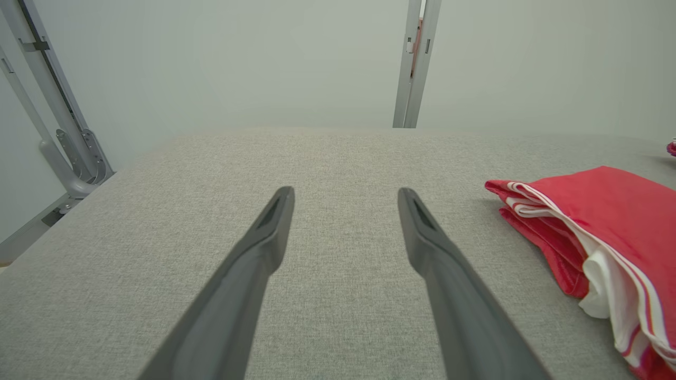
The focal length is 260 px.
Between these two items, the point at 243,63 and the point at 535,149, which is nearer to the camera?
the point at 535,149

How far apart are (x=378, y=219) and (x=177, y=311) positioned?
0.193m

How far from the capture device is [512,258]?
232mm

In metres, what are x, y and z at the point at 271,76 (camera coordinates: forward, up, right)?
(0.731, 0.300, -0.187)

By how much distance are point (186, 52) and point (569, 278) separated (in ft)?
2.945

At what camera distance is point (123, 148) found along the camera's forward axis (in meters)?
0.848

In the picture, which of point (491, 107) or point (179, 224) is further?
point (491, 107)

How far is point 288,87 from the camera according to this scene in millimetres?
747

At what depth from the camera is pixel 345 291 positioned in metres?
0.208

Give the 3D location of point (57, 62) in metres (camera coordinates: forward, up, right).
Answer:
(0.695, 0.345, -0.811)

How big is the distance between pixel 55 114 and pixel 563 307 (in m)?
1.211

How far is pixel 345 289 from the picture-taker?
0.686 ft

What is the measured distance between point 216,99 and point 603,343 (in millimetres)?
891

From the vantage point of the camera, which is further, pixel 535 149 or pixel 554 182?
pixel 535 149

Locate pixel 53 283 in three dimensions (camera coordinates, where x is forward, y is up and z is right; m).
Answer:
(0.209, -0.090, -0.248)

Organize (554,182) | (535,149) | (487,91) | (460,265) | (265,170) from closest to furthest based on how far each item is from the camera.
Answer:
(460,265)
(554,182)
(265,170)
(535,149)
(487,91)

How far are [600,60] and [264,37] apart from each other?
95.4 cm

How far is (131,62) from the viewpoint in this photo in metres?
0.704

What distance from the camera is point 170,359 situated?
0.159ft

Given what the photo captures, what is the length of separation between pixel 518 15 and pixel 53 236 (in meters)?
0.997

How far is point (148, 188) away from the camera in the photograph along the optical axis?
0.321 meters

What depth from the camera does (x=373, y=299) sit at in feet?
0.665

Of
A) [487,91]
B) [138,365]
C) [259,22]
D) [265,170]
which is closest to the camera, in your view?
[138,365]
